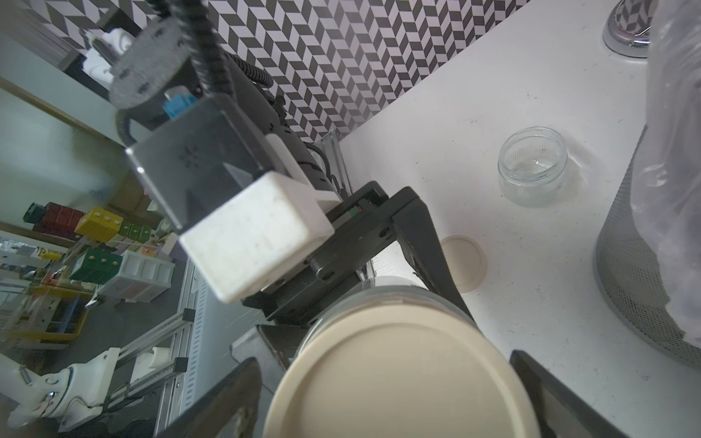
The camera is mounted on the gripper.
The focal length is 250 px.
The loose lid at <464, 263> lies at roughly 36 cm from the camera.
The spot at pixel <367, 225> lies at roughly 13 cm from the camera.
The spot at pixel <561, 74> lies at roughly 43 cm from the camera.
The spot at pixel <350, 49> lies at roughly 53 cm from the camera.
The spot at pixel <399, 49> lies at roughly 56 cm from the camera.
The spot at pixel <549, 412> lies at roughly 7 cm from the camera.
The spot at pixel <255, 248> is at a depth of 6 cm.
